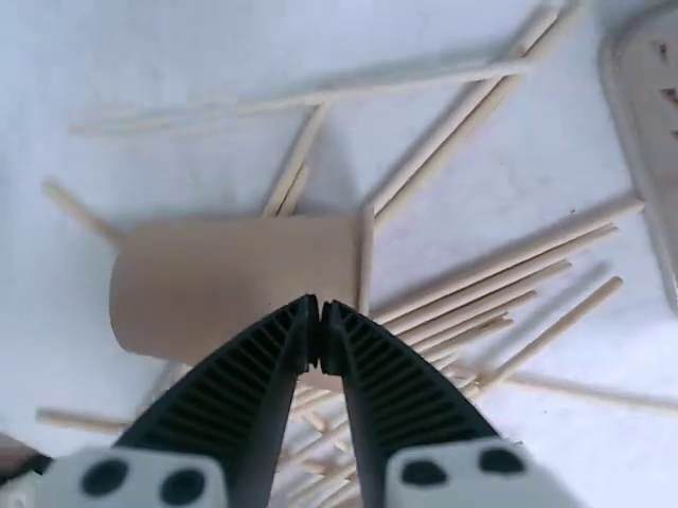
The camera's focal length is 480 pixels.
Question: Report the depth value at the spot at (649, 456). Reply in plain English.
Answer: 24.6 centimeters, roughly.

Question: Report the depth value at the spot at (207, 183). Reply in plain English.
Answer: 21.7 centimeters, roughly.

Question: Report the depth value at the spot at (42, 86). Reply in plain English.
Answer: 20.8 centimeters, roughly.

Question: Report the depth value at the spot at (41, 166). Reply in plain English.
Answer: 21.6 centimeters, roughly.

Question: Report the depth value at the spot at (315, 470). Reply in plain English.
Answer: 25.4 centimeters, roughly.

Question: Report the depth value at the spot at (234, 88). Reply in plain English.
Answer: 20.6 centimeters, roughly.

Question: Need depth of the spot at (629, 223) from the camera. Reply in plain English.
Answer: It's 21.4 centimeters away.

